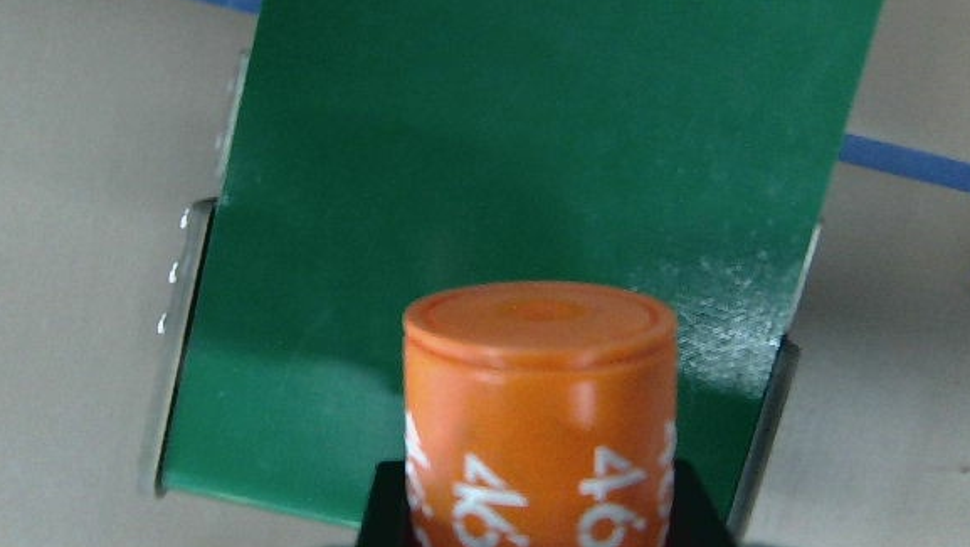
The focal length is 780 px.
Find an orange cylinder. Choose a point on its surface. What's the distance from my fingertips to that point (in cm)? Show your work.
Where the fingertips would meet: at (540, 498), depth ≈ 16.0 cm
Orange cylinder: at (540, 384), depth ≈ 10.7 cm
Ahead = object depth - fingertip depth = 10.7 - 16.0 = -5.3 cm
Right of the fingertips ≈ -0.4 cm
Down from the fingertips ≈ -3.5 cm
Total distance = √(ahead² + right² + down²) = √((-5.3)² + (-0.4)² + (-3.5)²) = 6.4 cm
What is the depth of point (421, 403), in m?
0.116
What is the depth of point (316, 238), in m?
0.195
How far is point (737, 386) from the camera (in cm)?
20.3
